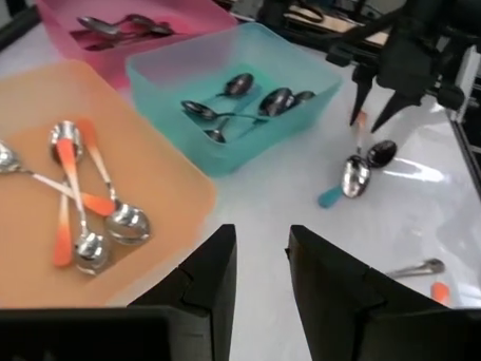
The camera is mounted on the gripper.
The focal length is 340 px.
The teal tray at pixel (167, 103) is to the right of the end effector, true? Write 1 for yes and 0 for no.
0

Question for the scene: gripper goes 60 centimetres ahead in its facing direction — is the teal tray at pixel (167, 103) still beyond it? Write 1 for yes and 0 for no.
0

